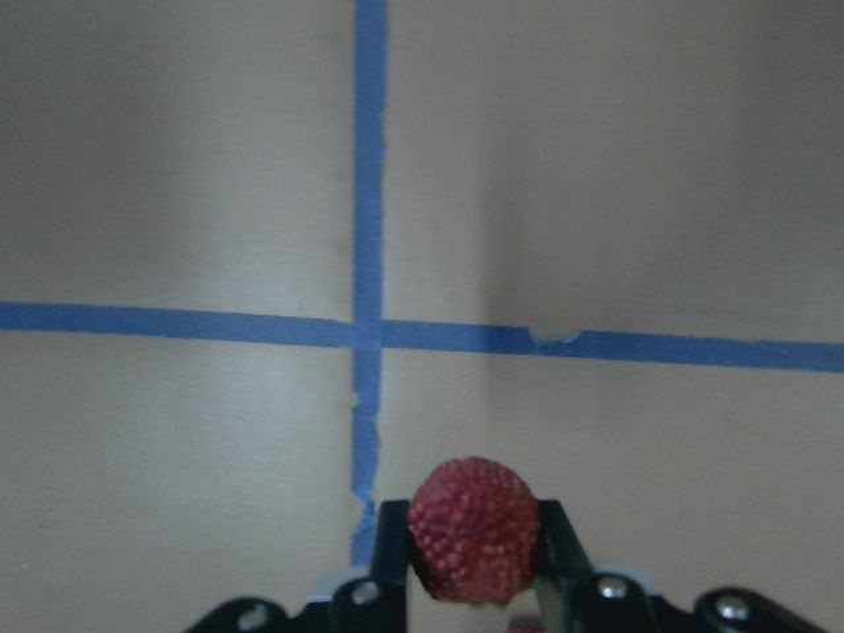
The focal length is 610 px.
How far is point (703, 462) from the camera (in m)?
0.212
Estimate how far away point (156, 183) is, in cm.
19.3
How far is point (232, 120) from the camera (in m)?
0.186
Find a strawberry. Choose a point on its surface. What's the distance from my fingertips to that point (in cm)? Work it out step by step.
Where the fingertips would meet: pixel (470, 538), depth ≈ 16.0 cm
Strawberry: pixel (472, 517), depth ≈ 12.4 cm
Ahead = object depth − fingertip depth = 12.4 − 16.0 = -3.6 cm
Right of the fingertips ≈ -0.2 cm
Down from the fingertips ≈ -1.7 cm
Total distance = √(ahead² + right² + down²) = √((-3.6)² + (-0.2)² + (-1.7)²) = 4.0 cm
